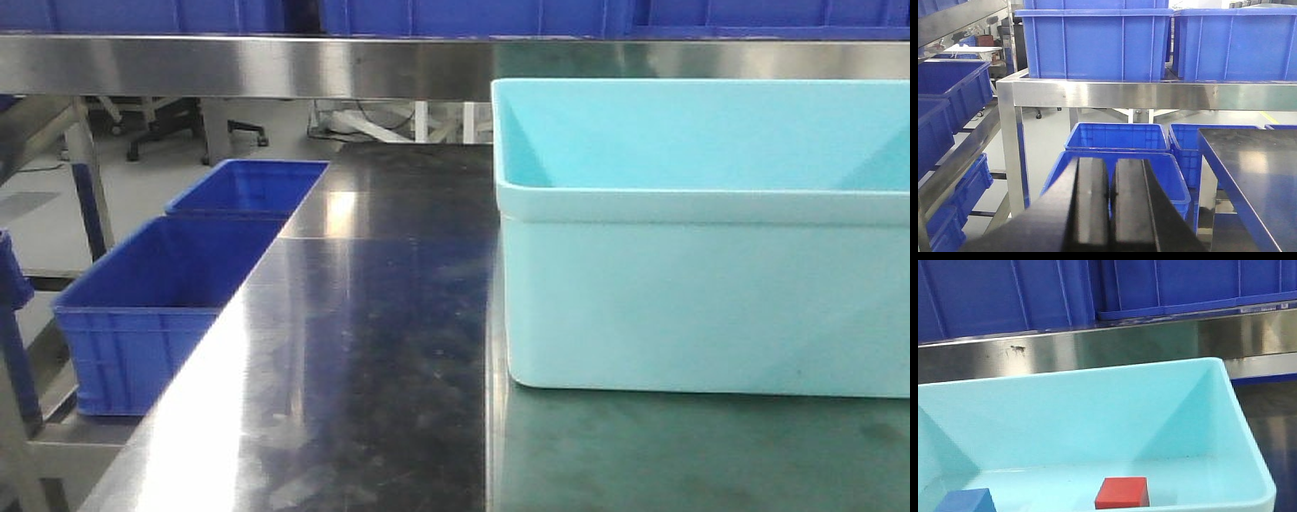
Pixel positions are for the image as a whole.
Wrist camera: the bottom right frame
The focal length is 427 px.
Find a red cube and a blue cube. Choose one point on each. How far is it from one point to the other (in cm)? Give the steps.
Red cube: pixel (1123, 493), depth ≈ 32.2 cm
Blue cube: pixel (963, 503), depth ≈ 33.7 cm
Gap in the image plane ≈ 12.6 cm
Depth gap = 33.7 - 32.2 = 1.5 cm
Total distance = √(gap in the image plane² + depth gap²) = √(12.6² + 1.5²) = 12.7 cm
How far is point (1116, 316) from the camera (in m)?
0.669
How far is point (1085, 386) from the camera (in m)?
0.411
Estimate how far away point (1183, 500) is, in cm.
36.1
